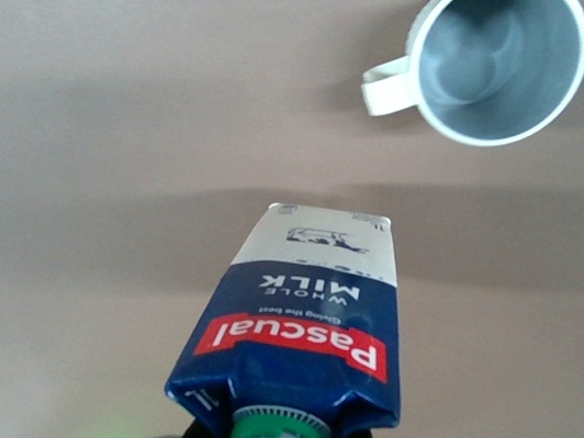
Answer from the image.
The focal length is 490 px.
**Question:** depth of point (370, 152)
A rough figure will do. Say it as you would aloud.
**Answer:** three hundred sixty millimetres

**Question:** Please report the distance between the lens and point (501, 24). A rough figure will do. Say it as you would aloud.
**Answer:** three hundred twelve millimetres

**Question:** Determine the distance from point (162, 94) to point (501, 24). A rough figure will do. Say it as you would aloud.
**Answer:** two hundred thirty-six millimetres

